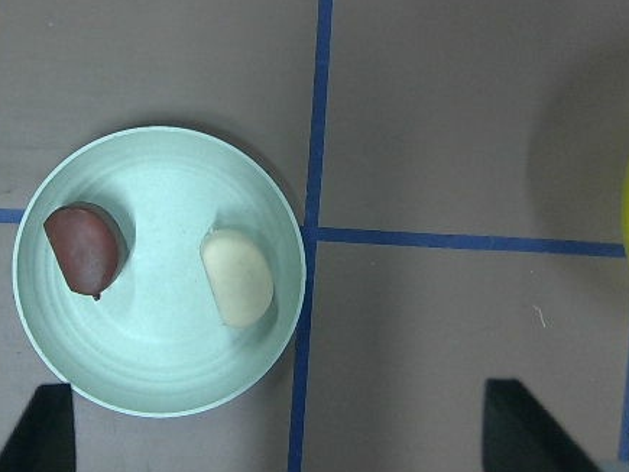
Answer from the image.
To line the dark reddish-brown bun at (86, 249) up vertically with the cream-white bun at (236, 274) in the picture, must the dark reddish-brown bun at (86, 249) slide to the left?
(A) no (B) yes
(A)
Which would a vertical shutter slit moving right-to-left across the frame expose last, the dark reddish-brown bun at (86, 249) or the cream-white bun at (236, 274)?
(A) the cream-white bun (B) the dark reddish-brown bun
(B)
